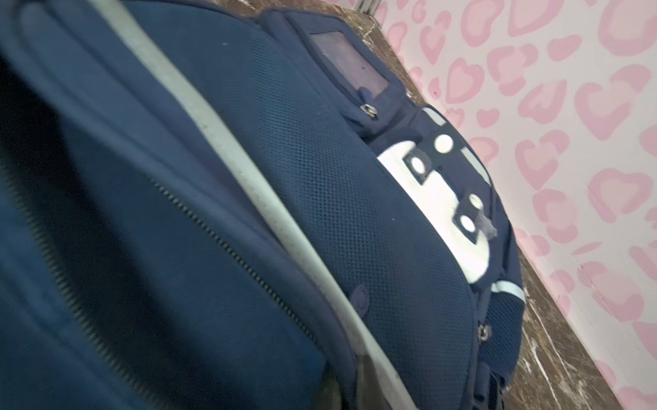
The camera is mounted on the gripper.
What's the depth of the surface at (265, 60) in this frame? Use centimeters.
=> From where the picture was taken, the surface at (265, 60) is about 15.6 cm away.
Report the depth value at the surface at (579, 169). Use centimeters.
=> The distance between the lens and the surface at (579, 169) is 35.7 cm.
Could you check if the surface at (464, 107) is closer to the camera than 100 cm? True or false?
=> True
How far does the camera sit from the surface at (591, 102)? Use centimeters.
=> In this image, the depth of the surface at (591, 102) is roughly 33.9 cm.
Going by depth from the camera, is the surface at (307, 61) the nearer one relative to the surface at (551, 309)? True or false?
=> True
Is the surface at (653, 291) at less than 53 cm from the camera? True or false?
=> True
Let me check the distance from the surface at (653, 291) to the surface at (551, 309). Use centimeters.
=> A straight line from the surface at (653, 291) to the surface at (551, 309) would be 10.9 cm long.
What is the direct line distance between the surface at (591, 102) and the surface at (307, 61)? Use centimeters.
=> Going straight from the surface at (591, 102) to the surface at (307, 61) covers 37.8 cm.
